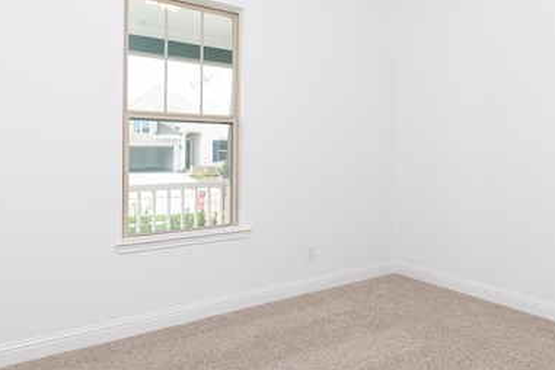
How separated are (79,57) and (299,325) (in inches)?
84.6

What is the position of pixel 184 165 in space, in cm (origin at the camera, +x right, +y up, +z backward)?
(-65, 15, -337)

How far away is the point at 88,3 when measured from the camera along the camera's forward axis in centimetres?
280

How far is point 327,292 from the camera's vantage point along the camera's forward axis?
3735 millimetres

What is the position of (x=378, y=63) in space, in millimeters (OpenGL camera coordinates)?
(942, 1135, -4006)

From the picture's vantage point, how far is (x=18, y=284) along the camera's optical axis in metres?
2.73

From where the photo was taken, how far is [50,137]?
9.03 feet

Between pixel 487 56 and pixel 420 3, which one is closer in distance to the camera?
pixel 487 56

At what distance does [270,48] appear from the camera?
3.47m

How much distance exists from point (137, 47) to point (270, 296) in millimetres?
2032

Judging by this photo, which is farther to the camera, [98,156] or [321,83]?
[321,83]

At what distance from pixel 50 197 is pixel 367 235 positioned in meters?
2.48

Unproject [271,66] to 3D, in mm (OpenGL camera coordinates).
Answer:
(-33, 934, -3485)

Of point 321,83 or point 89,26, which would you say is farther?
point 321,83

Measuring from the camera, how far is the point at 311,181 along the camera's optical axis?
147 inches

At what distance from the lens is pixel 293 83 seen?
141 inches

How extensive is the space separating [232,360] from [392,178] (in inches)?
89.9

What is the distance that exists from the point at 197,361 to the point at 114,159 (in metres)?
1.30

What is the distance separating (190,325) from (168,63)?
1.78 metres

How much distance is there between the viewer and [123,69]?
2944 mm

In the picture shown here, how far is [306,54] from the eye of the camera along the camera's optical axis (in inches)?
143
